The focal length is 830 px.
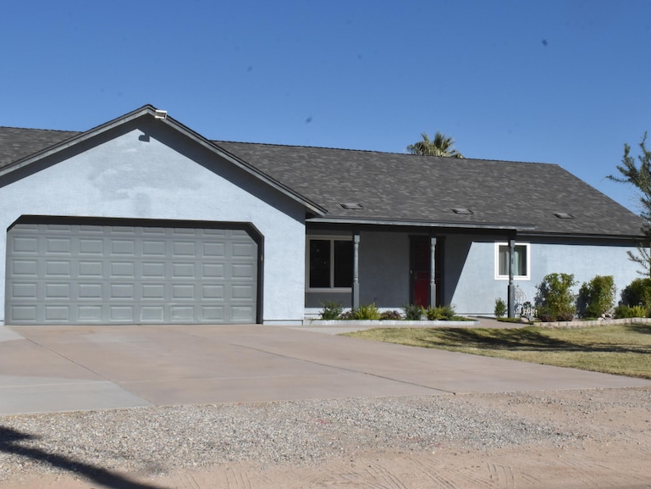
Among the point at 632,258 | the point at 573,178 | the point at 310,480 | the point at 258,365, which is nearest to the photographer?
the point at 310,480

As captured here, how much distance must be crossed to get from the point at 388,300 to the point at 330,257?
2317 millimetres

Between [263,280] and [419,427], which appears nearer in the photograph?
[419,427]

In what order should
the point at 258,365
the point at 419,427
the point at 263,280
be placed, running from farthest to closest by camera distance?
the point at 263,280 > the point at 258,365 > the point at 419,427

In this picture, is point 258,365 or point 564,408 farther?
point 258,365

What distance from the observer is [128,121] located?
18.6 meters

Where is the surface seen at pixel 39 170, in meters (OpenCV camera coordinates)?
(-6.28, -1.62, 18.00)

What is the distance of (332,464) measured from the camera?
6382 millimetres

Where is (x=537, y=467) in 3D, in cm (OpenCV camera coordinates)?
(165, 174, 647)

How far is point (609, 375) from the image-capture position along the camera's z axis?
1185 cm

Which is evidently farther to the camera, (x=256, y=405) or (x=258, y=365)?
(x=258, y=365)

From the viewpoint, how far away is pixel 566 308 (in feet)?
82.9

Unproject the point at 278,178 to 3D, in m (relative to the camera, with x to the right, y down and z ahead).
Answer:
(-1.40, -1.98, 24.72)

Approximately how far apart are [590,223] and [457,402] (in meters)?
19.3

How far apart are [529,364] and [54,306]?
10564 millimetres

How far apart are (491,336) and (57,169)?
1060 centimetres

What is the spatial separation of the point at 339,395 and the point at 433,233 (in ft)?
48.0

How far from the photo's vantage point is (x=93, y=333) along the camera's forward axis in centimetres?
1663

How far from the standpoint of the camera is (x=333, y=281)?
77.3ft

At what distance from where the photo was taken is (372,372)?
38.0ft

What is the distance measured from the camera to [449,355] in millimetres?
14361

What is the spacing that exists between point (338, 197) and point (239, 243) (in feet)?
15.7

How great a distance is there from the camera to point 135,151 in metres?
18.8
